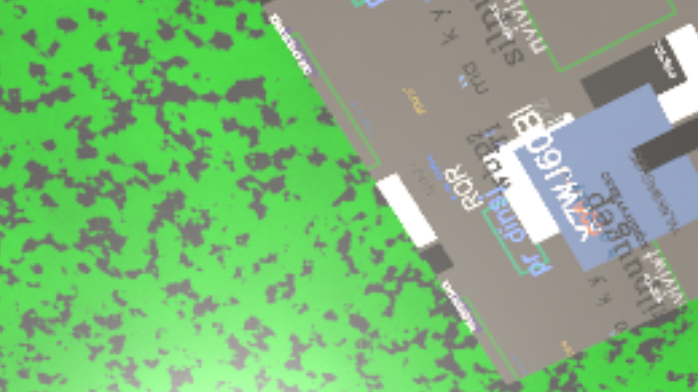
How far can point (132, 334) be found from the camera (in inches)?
15.00

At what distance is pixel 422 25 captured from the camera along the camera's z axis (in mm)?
311

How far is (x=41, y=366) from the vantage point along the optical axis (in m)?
0.39

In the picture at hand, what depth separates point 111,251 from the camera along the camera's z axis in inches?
14.56
